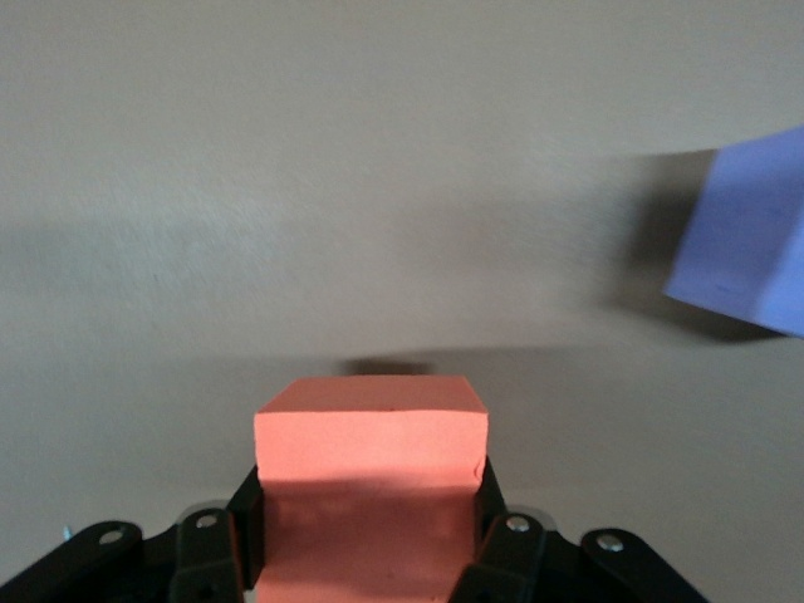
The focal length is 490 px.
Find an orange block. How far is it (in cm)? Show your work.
Position in the image: (369, 461)
Endpoints: (264, 489), (476, 489)
Apparent span = 476 - 264 = 212 px
Physical span ≈ 5.6 cm
Depth = focal length · physical span / apparent span = 490 · 5.6 / 212 = 12.9 cm
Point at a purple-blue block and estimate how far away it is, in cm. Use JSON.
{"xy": [738, 269], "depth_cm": 15.8}
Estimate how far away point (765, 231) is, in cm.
15.1
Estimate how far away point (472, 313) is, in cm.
20.6
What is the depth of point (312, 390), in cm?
15.9
